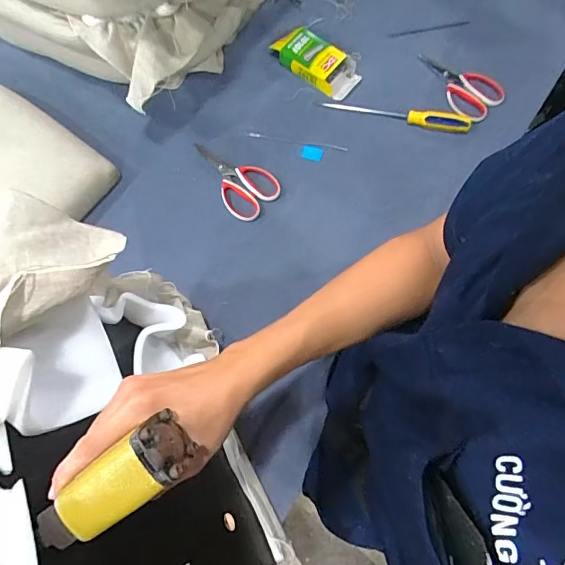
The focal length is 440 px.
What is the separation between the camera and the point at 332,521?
53.3 cm

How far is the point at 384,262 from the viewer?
430 mm

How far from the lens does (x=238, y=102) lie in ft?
2.82

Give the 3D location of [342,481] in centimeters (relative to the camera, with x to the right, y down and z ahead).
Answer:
(6.7, 22.0, 49.2)

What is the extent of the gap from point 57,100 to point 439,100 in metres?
0.73

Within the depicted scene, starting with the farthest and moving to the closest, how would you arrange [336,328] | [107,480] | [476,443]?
[336,328]
[107,480]
[476,443]

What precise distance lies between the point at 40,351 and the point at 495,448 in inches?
16.02

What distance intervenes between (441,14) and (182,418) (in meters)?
0.95

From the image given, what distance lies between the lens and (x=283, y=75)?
866 mm

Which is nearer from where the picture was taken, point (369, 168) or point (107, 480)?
point (107, 480)

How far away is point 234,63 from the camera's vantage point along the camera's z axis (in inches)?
34.04

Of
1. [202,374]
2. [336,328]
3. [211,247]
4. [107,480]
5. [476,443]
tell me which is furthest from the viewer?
[211,247]

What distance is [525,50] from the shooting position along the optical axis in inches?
34.37

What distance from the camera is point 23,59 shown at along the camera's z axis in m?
0.88

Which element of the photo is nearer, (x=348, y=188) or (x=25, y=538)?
(x=25, y=538)

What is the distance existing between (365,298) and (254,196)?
17.06 inches

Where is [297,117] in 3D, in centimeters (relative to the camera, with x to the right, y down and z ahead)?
(2.9, -32.0, 84.2)

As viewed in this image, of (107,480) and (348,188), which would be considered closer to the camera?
(107,480)

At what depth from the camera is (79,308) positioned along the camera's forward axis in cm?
46.5

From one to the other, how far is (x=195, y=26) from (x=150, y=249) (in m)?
0.38

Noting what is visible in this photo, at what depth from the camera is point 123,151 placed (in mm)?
813

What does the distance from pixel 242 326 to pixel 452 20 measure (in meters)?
0.76

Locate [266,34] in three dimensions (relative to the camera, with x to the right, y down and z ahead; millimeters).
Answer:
(-33, -509, 888)
